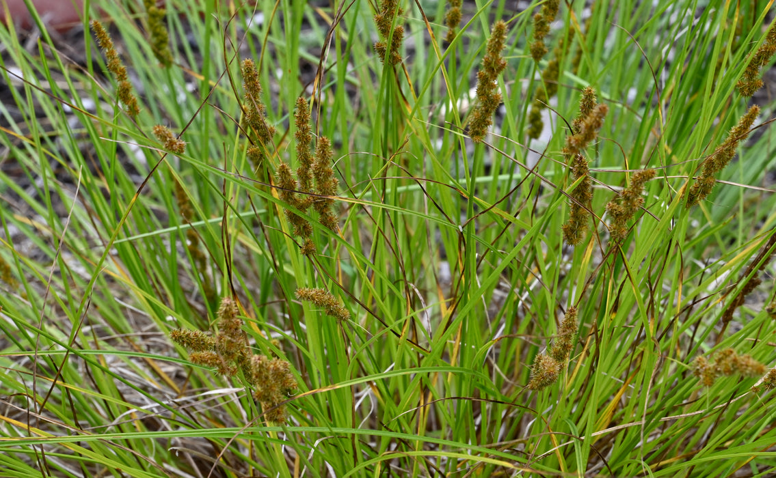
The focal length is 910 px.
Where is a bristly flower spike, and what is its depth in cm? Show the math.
Position in the image: (489, 84)
Endpoints: (476, 141), (500, 20)
Span in the image = √((500 − 476)² + (141 − 20)²) = 123 px
Physical span ≈ 5.7 cm
Distance from the camera = focal length × physical span ÷ span in the image = 910 × 5.7 ÷ 123 = 42.2 cm
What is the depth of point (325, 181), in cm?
41.6
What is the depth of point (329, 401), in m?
0.522
